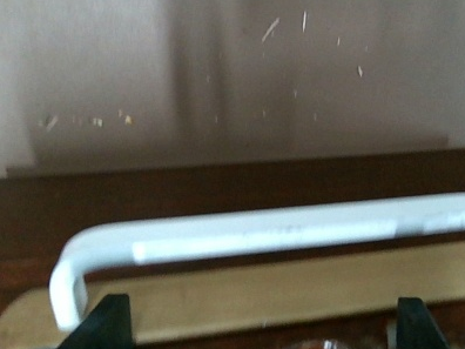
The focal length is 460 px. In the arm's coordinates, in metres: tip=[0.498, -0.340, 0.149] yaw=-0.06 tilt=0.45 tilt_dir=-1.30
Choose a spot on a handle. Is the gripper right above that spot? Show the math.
Handle: pixel (169, 240)
Going straight down, the gripper lands at: (254, 318)
Offset right in the image ≈ -0.027 m
Offset up in the image ≈ 0.029 m
Image right, in the arm's axes = (cos(yaw), sin(yaw)) = (cos(-0.06), sin(-0.06)) = (0.998, -0.060)
Image up, in the arm's axes = (-sin(yaw), cos(yaw)) = (0.060, 0.998)
Move = offset right · image right + offset up · image up = -0.027 · (0.998, -0.060) + 0.029 · (0.060, 0.998) = (-0.025, 0.031) m
Goal = tip + move = (0.498, -0.340) + (-0.025, 0.031) = (0.473, -0.309) m
Distance to move = √((-0.025)² + 0.031²) = 0.040 m
Lined up (within 0.02 m)? 0.040 ≥ 0.02, so no
